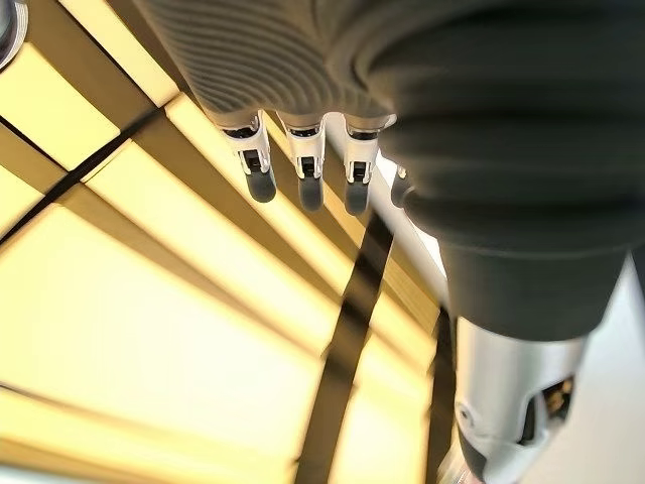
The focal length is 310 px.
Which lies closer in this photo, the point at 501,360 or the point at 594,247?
the point at 594,247

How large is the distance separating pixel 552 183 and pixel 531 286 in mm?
24

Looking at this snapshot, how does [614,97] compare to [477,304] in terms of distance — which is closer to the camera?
[614,97]

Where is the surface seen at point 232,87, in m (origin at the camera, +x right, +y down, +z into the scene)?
(-0.026, -0.046, 0.085)

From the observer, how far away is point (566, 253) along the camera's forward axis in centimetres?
6.1

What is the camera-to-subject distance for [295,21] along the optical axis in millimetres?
63

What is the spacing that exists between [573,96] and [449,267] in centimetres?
4.1

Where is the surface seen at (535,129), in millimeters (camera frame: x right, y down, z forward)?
(34, -22, 52)

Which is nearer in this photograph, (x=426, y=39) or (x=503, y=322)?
(x=426, y=39)

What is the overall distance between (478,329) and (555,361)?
0.019 metres

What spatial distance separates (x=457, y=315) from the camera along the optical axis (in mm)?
86

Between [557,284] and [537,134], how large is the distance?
3.4 cm

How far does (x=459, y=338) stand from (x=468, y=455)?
0.046 m

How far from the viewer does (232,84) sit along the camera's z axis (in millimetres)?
84

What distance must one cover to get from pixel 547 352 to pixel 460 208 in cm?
4.5

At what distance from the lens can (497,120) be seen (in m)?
0.054

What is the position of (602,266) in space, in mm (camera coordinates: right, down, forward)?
(56, 1, 65)

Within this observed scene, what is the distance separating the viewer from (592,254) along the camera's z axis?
0.202 ft

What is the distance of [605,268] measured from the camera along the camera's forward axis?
6.6 cm

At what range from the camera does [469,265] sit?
7.3cm

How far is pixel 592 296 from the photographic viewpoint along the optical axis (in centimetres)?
7.0
